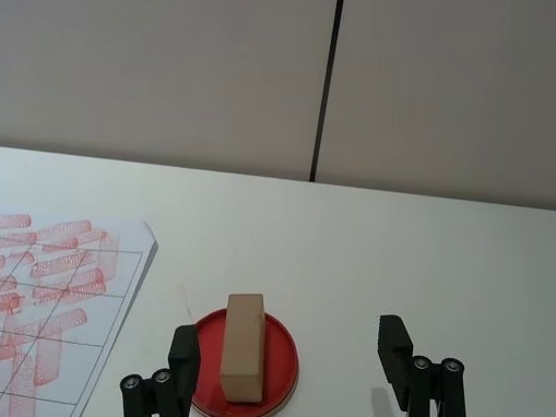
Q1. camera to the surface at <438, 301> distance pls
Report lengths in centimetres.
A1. 28.0 cm

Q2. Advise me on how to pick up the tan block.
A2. Grip it gently by its long sides and lift it straight up so the red dish beneath it doesn't slide or tip.

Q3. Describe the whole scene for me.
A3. A tan rectangular block rests on a round red dish on a white table, with two black gripper fingers reaching in from the bottom edge. To the left is white paper with a printed grid, covered in many reddish marks. Behind the table is a plain pale surface with a dark vertical seam.

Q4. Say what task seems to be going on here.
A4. The gripper seems to be using a block to stamp red marks onto a gridded sheet of paper.

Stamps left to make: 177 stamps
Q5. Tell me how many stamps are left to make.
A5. There are 177 stamps left to make.

